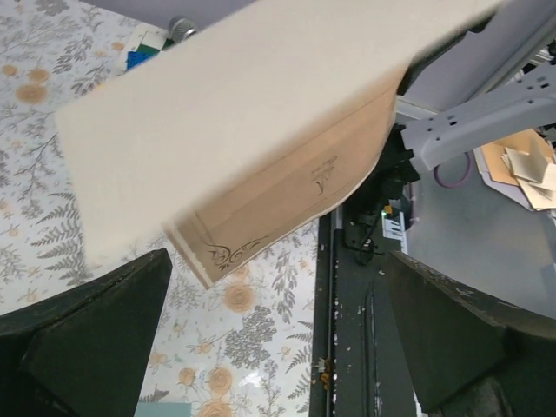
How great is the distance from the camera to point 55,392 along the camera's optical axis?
0.075 meters

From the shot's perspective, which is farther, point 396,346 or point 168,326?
point 396,346

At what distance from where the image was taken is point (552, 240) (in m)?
0.758

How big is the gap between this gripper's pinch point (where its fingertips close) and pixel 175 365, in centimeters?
35.2

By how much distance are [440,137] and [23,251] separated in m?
0.541

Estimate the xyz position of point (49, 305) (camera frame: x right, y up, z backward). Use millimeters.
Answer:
(-55, -23, -89)

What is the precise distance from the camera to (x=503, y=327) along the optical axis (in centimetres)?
7.2

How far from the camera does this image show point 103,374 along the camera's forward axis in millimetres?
95

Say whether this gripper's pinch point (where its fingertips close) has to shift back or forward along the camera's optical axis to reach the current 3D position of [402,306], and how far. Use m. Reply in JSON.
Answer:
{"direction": "back", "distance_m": 0.021}

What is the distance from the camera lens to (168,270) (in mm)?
151

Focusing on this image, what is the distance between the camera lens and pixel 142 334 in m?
0.121

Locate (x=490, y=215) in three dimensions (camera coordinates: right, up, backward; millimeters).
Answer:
(421, -15, -735)

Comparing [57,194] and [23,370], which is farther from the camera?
[57,194]

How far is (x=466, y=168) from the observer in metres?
0.783

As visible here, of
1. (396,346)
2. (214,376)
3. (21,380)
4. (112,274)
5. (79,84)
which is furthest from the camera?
(79,84)

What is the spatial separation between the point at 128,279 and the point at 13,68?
2.075 ft

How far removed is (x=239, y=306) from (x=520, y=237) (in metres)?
0.588

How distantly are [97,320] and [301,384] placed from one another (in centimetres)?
43.1

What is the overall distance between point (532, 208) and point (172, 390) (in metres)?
0.778

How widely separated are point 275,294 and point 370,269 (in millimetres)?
163

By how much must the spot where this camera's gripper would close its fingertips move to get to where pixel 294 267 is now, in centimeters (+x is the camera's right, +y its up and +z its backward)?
(2.6, -6.6, -40.0)

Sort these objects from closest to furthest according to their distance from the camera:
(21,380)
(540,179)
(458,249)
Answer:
(21,380) < (458,249) < (540,179)

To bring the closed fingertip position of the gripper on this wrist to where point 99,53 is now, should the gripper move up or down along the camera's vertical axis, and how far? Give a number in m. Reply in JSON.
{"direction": "up", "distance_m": 0.285}

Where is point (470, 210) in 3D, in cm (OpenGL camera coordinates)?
(37.6, -0.4, -72.5)

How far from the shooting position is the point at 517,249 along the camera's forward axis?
710 millimetres

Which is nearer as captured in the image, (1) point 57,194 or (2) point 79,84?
(1) point 57,194

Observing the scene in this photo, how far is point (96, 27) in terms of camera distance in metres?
0.666
